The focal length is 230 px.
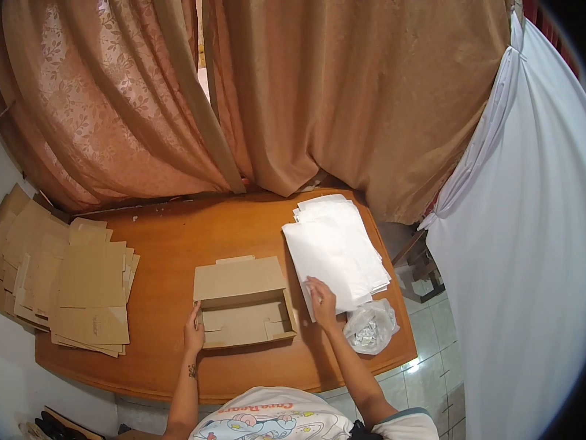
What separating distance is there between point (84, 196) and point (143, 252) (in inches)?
18.36

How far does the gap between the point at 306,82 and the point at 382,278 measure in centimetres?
68.0

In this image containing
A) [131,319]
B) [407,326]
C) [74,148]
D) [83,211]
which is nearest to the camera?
[74,148]

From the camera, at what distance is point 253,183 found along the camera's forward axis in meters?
0.968

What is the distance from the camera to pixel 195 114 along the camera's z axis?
510 millimetres

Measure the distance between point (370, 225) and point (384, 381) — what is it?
110.2 centimetres

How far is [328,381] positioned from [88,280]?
0.905 m

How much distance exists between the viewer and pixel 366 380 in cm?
37.3

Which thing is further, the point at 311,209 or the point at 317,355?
the point at 311,209

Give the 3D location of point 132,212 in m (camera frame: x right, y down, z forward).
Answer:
(-0.698, -0.036, 0.810)

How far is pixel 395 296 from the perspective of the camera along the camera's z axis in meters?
0.749

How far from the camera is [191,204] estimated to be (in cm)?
87.3

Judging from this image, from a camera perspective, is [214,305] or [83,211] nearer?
[214,305]

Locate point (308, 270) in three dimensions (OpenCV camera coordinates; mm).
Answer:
(52, 161, 713)

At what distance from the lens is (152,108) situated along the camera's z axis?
1.552 feet

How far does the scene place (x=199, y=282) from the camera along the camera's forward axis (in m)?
0.620

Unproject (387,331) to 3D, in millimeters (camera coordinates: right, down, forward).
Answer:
(301, 341, 597)

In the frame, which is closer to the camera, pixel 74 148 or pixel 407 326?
pixel 74 148

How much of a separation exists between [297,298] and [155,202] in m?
0.750

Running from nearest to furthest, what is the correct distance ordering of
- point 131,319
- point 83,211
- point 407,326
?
point 131,319
point 407,326
point 83,211

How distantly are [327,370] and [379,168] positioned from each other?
730 mm

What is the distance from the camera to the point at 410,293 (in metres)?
1.508

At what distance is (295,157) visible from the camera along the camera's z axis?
795 millimetres
